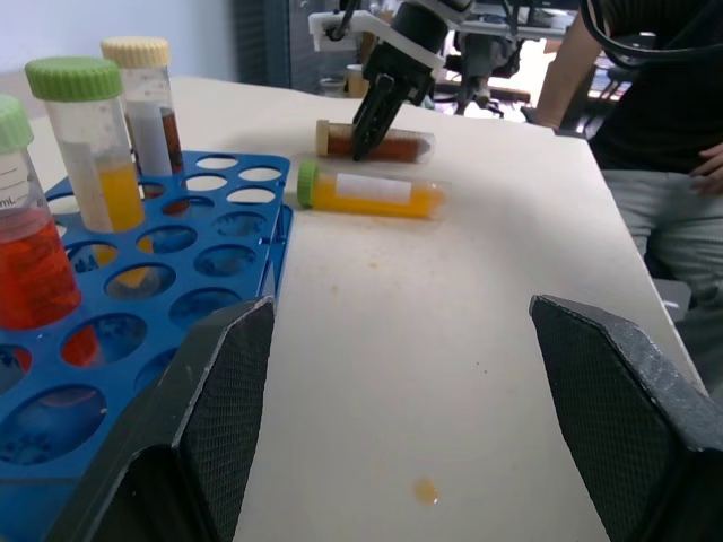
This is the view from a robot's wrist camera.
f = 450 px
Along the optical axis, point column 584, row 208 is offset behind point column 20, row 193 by 246mm.
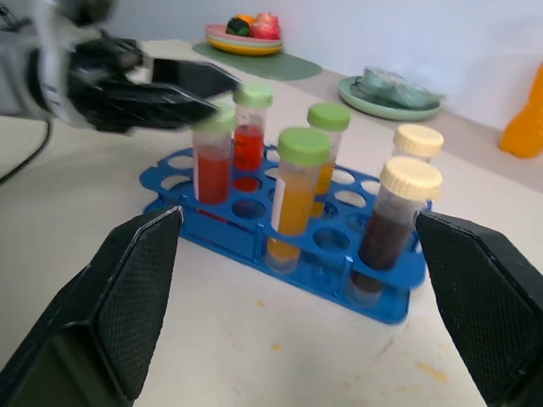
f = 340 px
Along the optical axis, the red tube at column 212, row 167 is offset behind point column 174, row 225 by 166mm.
